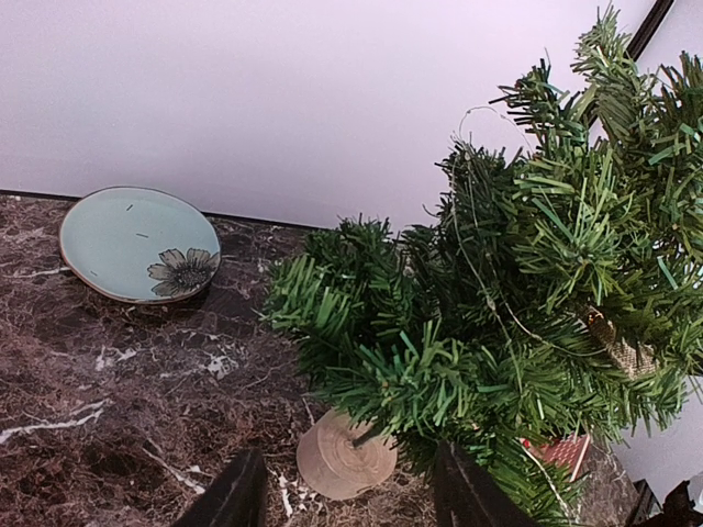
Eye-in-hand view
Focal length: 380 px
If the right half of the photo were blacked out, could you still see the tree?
no
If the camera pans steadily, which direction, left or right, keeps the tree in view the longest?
right
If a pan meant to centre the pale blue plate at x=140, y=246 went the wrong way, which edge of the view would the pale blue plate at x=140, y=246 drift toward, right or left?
left
